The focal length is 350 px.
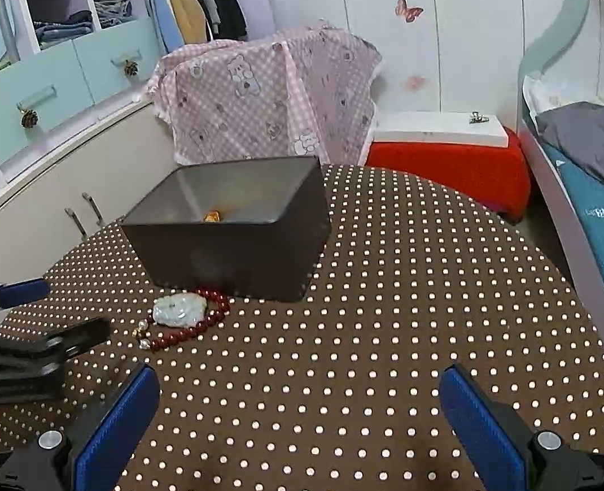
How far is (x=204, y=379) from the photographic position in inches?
7.96

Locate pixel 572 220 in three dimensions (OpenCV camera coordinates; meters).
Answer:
(0.728, -0.083, 0.732)

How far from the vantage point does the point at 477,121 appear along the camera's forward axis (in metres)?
1.292

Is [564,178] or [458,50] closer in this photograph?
[564,178]

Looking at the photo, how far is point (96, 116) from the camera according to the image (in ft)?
2.919

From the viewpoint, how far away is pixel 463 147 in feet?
3.942

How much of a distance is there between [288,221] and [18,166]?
0.893 metres

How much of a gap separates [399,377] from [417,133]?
1282 mm

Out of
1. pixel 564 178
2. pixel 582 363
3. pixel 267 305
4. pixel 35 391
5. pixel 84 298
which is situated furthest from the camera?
pixel 564 178

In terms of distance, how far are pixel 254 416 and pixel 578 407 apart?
7.35 inches

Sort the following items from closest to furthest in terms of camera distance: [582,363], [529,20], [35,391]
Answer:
[35,391], [582,363], [529,20]

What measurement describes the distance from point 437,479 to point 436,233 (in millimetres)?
192

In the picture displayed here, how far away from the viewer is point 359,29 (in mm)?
1340

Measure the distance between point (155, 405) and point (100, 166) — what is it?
0.936 m

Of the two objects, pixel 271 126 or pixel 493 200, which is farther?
pixel 493 200

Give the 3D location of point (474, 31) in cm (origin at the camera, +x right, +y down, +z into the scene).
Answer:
(73.7, -93.4, 116.1)

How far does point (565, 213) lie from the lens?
0.793m

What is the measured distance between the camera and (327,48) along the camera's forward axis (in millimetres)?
1058

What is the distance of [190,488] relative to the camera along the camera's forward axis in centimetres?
14.4

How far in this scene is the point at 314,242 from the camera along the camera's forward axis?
26.2 cm

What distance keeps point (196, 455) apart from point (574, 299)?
0.871 feet

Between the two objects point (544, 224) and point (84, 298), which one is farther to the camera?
point (544, 224)

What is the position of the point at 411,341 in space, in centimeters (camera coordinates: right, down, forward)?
(6.6, 5.7, 19.7)
